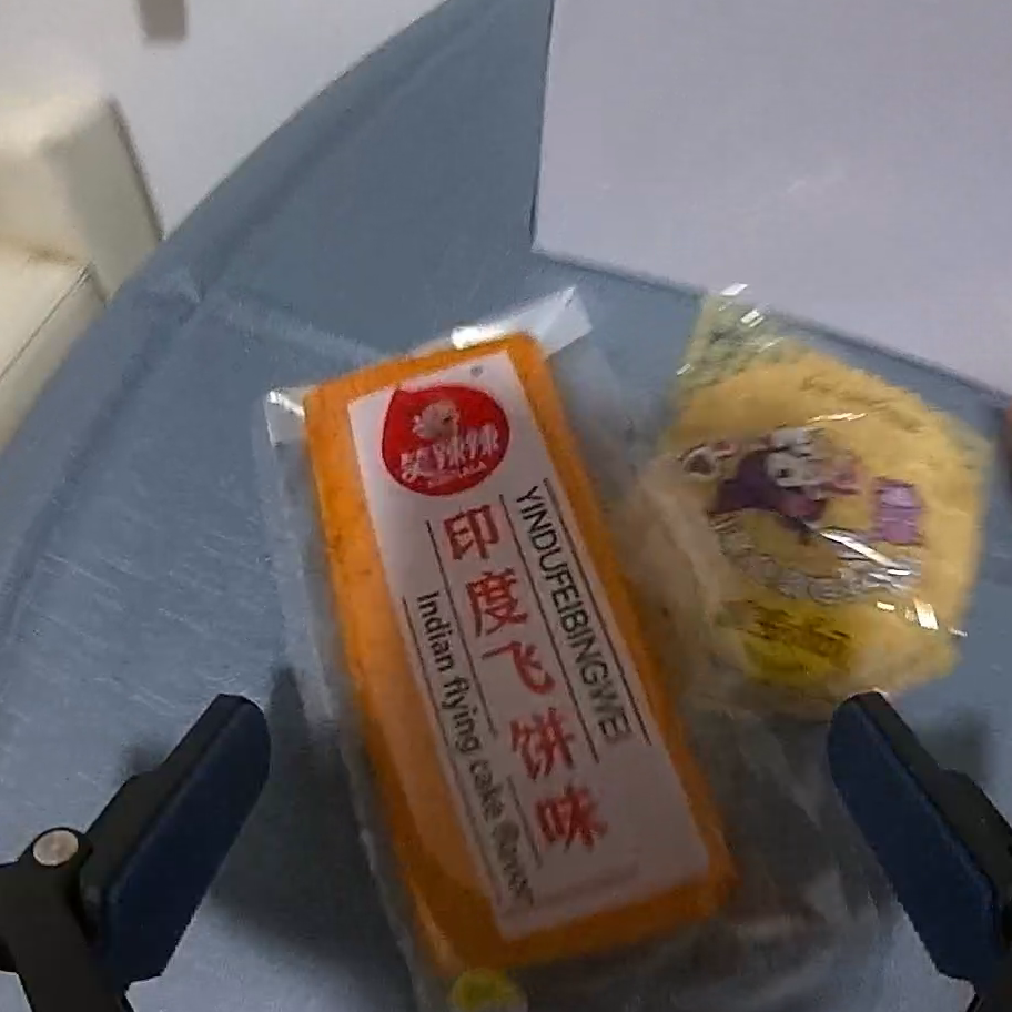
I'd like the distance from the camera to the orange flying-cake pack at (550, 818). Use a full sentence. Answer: The camera sees the orange flying-cake pack at (550, 818) at a depth of 10 cm.
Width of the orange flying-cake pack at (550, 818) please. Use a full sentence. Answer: A gripper closing on the orange flying-cake pack at (550, 818) needs an opening of about 5 cm.
